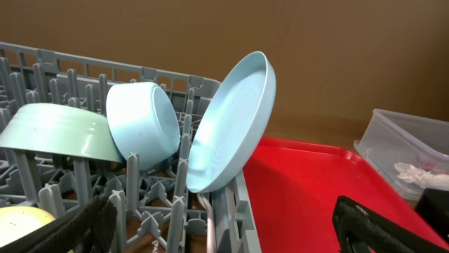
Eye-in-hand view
Input: Which way, and how far, should the hand shift sideways to be centered on the red tray at (299, 173)?
Output: 139 mm to the right
Input: Determine whether the white plastic utensil at (234, 120) is within 100 mm of the end-effector fingertips. (Y/N)
Output: N
